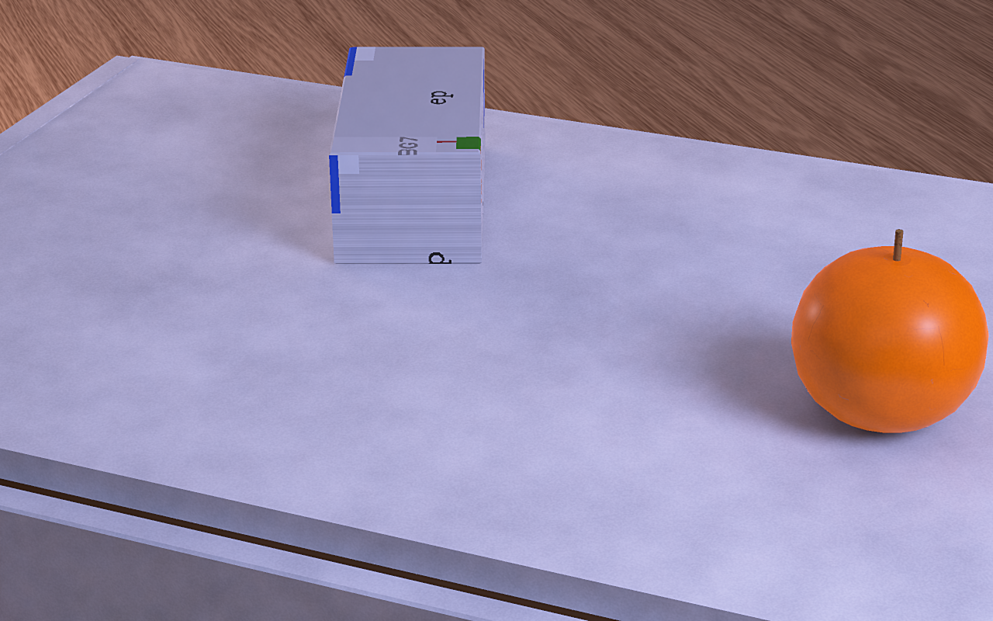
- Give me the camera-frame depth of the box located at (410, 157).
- About 0.766 m.
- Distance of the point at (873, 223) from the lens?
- About 0.816 m.
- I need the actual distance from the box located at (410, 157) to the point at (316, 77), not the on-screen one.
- About 1.204 m.
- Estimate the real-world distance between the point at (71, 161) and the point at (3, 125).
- About 1.022 m.
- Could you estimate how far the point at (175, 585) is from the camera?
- About 0.656 m.
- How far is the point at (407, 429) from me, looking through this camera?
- About 0.683 m.
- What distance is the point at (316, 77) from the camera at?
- About 1.951 m.
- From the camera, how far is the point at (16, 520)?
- About 0.669 m.
